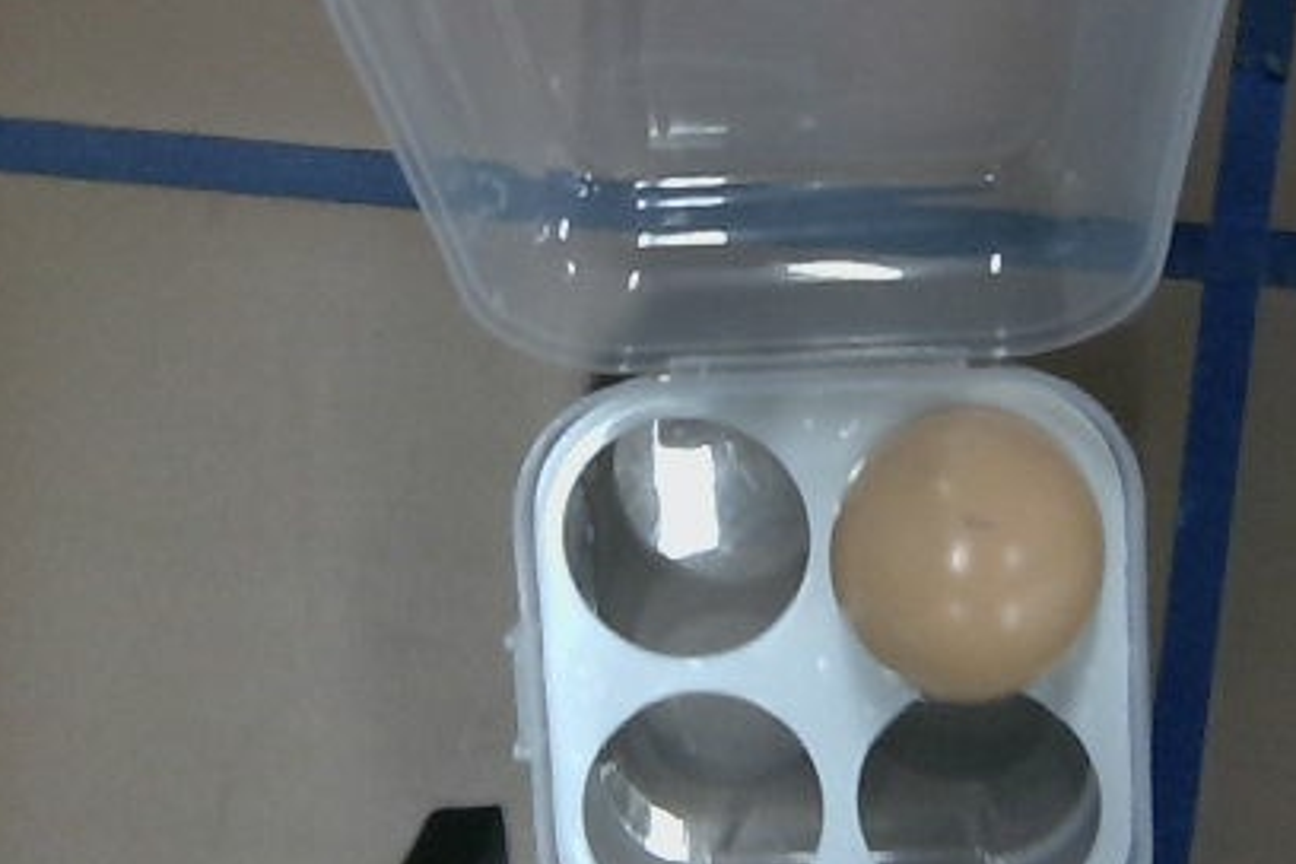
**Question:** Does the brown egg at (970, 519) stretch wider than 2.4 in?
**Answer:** no

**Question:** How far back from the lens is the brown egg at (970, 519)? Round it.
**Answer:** roughly 21 cm

